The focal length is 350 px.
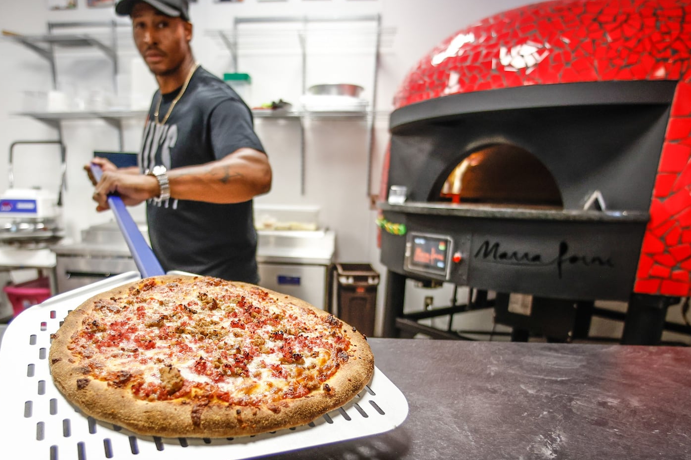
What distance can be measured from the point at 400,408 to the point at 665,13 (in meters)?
1.58

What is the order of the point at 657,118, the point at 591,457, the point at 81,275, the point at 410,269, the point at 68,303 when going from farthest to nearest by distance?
the point at 81,275 → the point at 410,269 → the point at 657,118 → the point at 68,303 → the point at 591,457

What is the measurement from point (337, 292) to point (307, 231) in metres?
0.56

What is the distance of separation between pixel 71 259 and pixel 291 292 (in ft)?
5.27

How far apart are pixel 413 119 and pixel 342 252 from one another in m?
1.73

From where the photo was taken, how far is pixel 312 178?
3.14 metres

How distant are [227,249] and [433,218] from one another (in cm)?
92

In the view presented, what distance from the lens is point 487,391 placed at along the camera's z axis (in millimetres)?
617

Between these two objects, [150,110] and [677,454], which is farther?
[150,110]

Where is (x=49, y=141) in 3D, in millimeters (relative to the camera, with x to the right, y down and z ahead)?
(-2594, -771, 3272)

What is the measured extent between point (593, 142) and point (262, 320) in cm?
136

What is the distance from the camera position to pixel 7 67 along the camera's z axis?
133 inches

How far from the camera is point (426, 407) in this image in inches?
22.3

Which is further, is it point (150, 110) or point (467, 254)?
point (150, 110)

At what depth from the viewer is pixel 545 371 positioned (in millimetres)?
693

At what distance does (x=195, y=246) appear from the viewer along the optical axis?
154cm

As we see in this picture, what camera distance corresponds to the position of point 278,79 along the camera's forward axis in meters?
3.07

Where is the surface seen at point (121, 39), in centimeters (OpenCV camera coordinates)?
(-190, -162, 317)

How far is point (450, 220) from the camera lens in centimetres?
146

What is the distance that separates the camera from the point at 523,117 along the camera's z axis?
56.3 inches

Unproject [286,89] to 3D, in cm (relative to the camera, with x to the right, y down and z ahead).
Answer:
(-49, -120, 308)

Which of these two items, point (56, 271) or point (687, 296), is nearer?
point (687, 296)

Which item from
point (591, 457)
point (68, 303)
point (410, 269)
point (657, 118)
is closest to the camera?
point (591, 457)
